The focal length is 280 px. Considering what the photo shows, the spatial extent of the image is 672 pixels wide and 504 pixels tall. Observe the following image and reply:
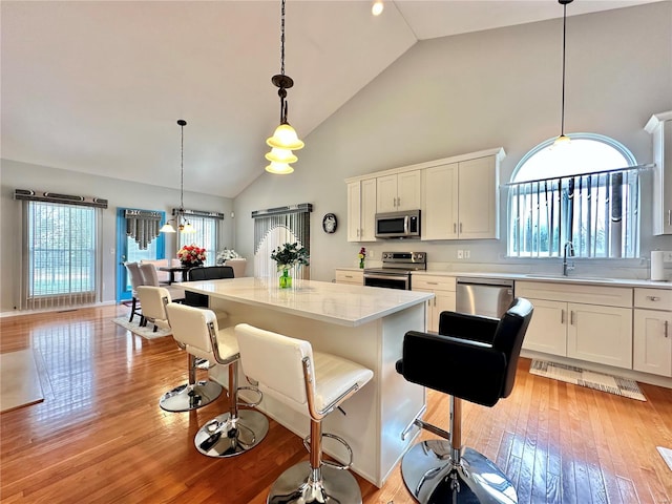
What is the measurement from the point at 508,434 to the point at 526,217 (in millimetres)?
2653

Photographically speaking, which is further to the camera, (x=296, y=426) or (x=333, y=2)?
(x=333, y=2)

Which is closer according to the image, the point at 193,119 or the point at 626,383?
the point at 626,383

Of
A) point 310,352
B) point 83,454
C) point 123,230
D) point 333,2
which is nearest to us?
point 310,352

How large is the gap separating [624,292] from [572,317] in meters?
0.45

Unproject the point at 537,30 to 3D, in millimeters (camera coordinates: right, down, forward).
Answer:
(2456, -2700, 3371)

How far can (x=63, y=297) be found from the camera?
5227mm

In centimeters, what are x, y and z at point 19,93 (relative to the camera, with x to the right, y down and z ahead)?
(-415, -207, 362)

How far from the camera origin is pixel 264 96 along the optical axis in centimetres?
457

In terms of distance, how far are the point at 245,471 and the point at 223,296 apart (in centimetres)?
100

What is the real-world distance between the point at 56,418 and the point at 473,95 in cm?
548

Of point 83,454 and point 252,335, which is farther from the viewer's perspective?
point 83,454

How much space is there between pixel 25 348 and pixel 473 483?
4.77m

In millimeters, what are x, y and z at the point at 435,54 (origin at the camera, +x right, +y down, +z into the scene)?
(1469, -2930, 4086)

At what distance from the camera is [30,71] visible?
3369mm

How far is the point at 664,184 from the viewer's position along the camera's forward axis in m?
2.58

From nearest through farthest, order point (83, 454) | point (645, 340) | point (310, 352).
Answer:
point (310, 352)
point (83, 454)
point (645, 340)

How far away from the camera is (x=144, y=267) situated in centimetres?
430

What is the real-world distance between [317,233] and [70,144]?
448 cm

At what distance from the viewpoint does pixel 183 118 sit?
181 inches

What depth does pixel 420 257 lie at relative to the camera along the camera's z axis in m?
4.21

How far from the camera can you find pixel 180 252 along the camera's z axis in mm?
4531

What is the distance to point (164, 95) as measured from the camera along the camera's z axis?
4.09 meters
